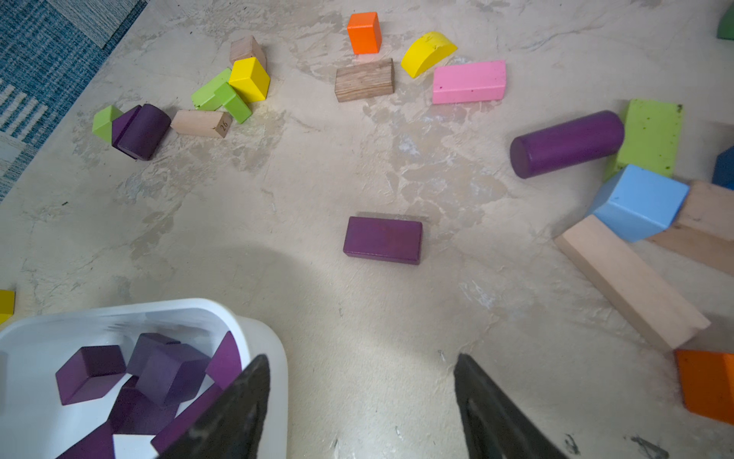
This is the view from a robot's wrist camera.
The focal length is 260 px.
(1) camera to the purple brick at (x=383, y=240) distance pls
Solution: 19.9cm
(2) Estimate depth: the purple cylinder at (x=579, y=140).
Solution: 17.5cm
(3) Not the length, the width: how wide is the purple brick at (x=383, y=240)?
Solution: 3.0cm
